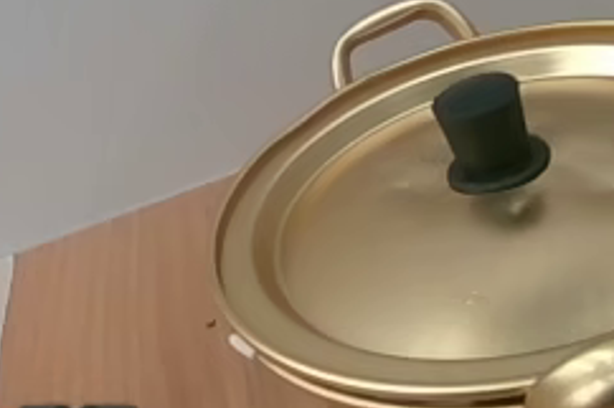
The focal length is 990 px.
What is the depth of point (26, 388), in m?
0.408
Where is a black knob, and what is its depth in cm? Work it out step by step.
Pixel: (501, 153)
Edge pixels: (478, 74), (504, 188)
Size in the image = √((504 - 478)² + (188 - 74)²) = 117 px
Physical size ≈ 3.1 cm
Depth = focal length × physical size / size in the image = 990 × 3.1 / 117 = 26.2 cm
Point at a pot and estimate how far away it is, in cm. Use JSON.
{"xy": [539, 252], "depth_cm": 24.0}
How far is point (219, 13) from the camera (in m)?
0.456
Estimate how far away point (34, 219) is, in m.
0.507
